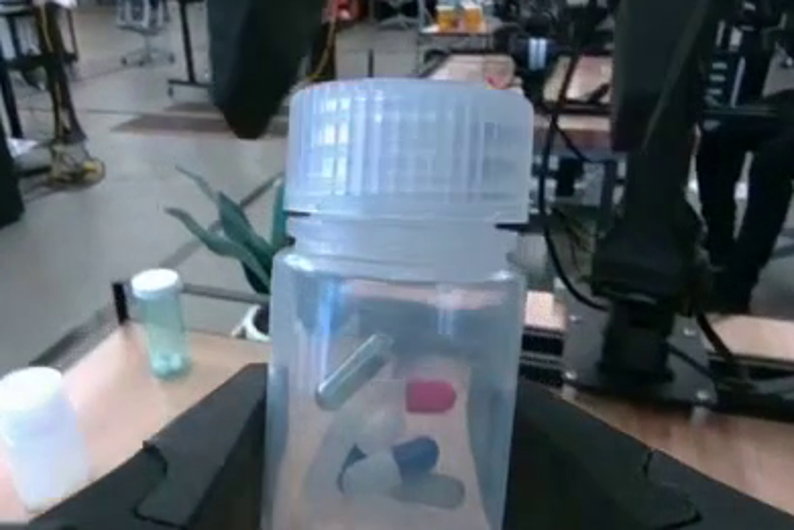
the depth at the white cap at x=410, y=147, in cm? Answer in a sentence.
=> The white cap at x=410, y=147 lies at roughly 8 cm from the camera.
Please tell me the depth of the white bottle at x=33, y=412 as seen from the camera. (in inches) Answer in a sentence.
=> The distance between the lens and the white bottle at x=33, y=412 is 11 in.
